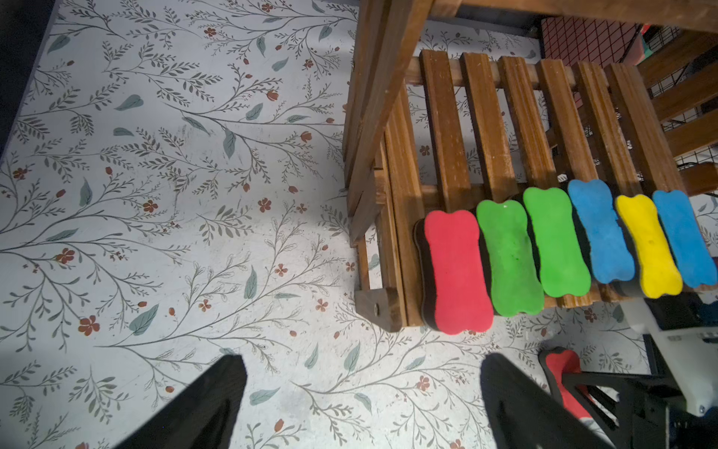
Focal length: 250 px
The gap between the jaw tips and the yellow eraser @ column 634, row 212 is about 23 centimeters.
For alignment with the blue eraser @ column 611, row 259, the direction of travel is right.
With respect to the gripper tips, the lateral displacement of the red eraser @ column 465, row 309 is 6 centimeters right.
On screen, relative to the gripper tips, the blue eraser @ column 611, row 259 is higher.
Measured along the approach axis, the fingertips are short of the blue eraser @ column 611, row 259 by 8 centimeters.
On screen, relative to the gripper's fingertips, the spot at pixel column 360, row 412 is lower.
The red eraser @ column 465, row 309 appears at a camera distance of 14 centimeters.
